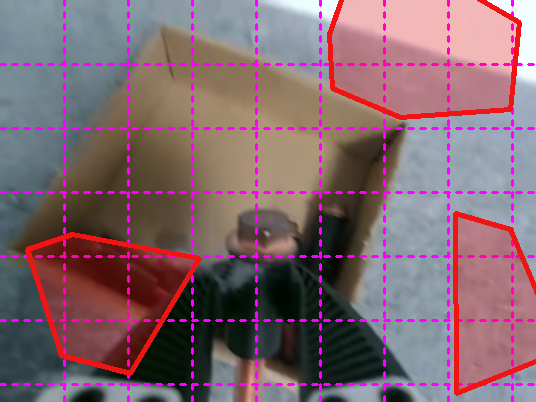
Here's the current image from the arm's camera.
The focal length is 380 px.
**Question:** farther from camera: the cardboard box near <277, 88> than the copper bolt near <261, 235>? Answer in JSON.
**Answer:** {"result": true}

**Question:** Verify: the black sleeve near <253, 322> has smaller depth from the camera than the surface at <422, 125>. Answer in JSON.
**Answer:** {"result": true}

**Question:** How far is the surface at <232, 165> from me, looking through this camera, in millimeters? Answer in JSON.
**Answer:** {"result_mm": 248}

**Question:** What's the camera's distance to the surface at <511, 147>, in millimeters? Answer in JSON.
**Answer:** {"result_mm": 275}

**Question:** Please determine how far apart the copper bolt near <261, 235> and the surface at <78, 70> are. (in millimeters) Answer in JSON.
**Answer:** {"result_mm": 228}

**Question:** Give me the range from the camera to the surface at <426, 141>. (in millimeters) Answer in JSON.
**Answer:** {"result_mm": 271}

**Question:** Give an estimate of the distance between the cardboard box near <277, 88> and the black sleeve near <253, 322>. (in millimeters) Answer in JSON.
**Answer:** {"result_mm": 155}

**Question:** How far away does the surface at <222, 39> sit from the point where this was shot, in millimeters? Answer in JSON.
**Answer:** {"result_mm": 286}

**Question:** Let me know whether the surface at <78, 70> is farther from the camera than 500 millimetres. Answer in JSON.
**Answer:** {"result": false}

